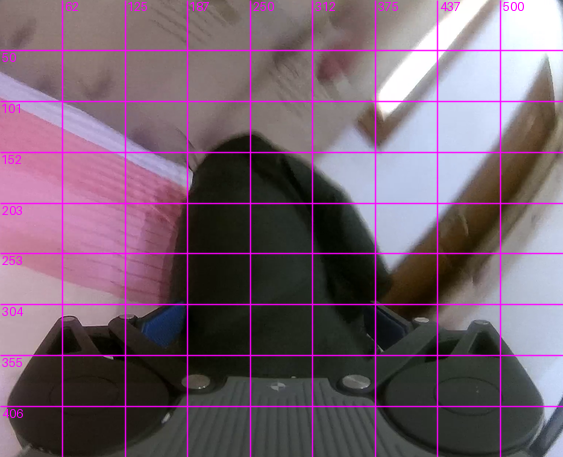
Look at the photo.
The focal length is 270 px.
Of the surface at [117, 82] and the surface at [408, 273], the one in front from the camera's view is the surface at [117, 82].
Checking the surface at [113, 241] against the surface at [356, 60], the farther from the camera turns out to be the surface at [356, 60].
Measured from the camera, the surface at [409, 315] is 128.3 cm away.
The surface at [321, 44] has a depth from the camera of 41.1 cm.
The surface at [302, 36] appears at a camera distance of 44.5 cm.
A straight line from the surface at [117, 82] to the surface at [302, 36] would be 36.9 cm long.
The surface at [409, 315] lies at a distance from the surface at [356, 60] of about 126.2 cm.
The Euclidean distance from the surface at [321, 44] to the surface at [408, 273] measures 99.4 cm.
